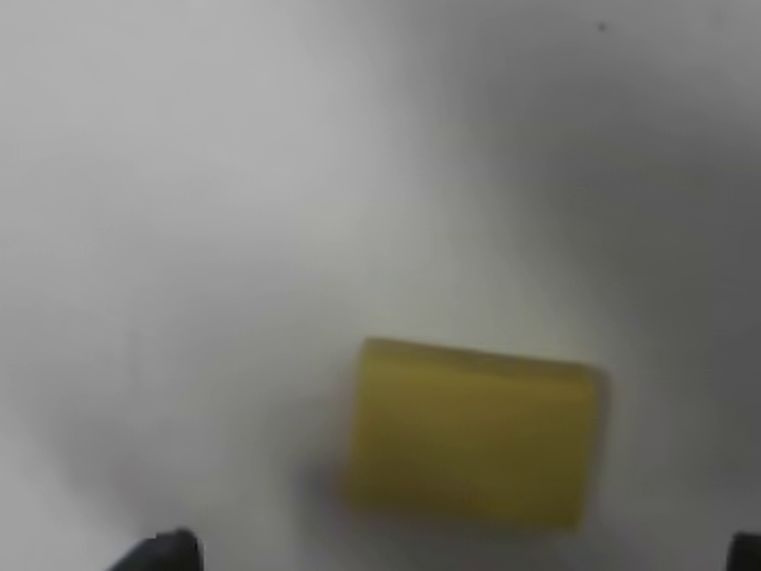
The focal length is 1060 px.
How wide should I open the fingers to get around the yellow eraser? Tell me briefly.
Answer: Approximately 0.021 m.
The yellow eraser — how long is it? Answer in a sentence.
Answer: I'd guess 0.030 m.
